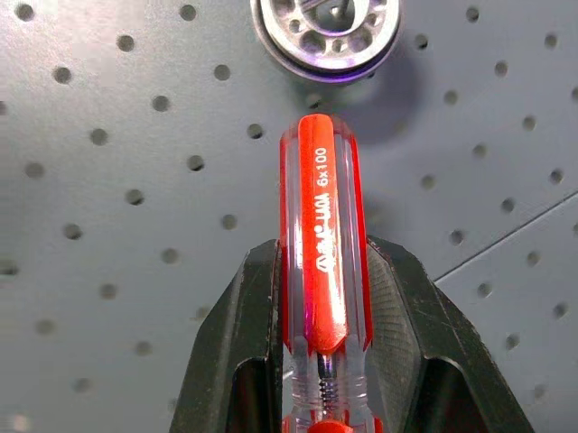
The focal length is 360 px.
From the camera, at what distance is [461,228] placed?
14.5 cm

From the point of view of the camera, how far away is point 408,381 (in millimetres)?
66

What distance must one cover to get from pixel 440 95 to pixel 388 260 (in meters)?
0.091

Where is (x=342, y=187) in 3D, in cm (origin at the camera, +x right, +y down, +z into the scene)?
(1.4, -0.9, 9.2)

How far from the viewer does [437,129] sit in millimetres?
143

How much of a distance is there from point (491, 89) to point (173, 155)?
0.430 feet

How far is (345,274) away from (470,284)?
0.087 meters

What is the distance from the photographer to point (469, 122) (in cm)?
14.5

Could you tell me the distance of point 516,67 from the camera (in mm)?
147

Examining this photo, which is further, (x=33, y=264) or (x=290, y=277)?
(x=33, y=264)

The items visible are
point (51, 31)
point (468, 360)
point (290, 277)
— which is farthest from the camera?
point (51, 31)

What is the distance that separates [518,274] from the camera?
0.148 meters

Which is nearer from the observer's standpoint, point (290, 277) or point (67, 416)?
point (290, 277)

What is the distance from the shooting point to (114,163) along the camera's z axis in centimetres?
13.0

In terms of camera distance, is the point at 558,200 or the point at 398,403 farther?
the point at 558,200

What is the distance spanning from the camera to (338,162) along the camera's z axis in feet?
0.311

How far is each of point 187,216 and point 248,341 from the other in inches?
3.05

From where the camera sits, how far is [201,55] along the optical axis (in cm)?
13.3

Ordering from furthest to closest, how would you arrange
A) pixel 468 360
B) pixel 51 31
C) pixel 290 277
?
pixel 51 31 > pixel 290 277 > pixel 468 360

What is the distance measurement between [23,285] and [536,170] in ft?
0.679

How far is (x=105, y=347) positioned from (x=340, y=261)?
9.9 centimetres

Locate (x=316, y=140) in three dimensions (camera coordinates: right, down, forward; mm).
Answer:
(8, -22, 97)

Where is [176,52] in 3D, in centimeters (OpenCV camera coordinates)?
(-4.2, -6.3, 13.2)
